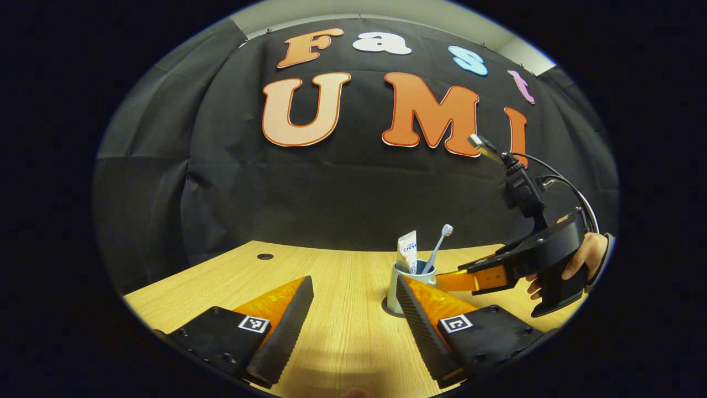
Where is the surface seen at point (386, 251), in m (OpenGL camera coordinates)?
(0.118, -0.199, -0.611)

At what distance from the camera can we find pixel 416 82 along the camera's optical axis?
1.494 ft

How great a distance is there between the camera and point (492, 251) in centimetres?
53.9

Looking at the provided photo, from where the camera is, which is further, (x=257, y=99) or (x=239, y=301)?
(x=257, y=99)

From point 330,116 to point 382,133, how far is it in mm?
176

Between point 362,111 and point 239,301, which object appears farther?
point 362,111

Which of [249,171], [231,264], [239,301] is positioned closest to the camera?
[239,301]

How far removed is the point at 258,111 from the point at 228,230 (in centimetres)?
53.3

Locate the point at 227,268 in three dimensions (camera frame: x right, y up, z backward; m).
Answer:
(-0.363, -0.215, -0.377)

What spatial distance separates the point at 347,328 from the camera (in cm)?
23.4

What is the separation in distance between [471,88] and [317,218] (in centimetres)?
84.7

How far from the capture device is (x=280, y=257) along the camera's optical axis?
51.5cm

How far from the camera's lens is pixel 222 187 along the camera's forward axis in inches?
20.24

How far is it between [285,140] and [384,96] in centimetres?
36.3

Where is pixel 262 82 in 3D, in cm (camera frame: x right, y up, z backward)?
(-36.6, 54.8, -47.9)

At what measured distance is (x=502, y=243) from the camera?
1.936ft

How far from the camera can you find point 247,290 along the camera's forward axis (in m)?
0.31

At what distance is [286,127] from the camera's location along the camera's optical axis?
50.6 centimetres

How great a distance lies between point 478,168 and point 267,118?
0.79m

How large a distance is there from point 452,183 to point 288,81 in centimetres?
73.0

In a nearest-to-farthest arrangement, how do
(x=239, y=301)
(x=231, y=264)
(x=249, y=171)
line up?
(x=239, y=301)
(x=231, y=264)
(x=249, y=171)

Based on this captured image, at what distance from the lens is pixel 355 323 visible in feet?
0.82
